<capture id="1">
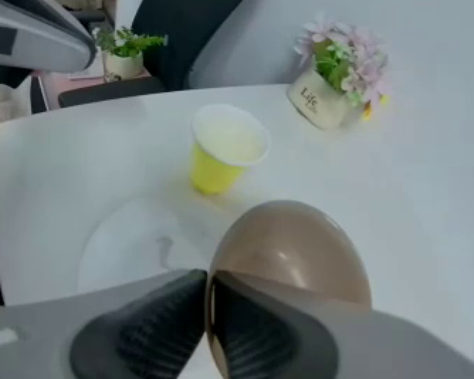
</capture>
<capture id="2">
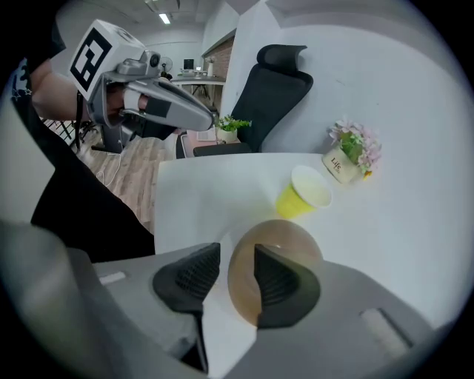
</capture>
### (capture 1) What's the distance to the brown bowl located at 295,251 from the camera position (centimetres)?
13.6 centimeters

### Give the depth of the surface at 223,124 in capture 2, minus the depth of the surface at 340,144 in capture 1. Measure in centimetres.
19.6 centimeters

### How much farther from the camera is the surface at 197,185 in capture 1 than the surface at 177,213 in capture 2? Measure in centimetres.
6.5 centimeters

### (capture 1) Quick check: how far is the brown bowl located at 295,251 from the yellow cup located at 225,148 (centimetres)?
10.5 centimeters

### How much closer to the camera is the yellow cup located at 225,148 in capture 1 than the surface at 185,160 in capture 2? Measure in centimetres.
3.0 centimeters

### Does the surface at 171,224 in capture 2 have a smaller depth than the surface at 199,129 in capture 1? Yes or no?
Yes

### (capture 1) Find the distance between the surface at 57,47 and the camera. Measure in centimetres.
9.0 centimeters

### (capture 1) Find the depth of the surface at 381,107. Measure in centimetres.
38.2 centimeters

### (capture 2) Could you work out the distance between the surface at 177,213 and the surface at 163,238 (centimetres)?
4.2 centimeters

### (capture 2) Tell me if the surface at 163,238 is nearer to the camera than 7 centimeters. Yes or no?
No

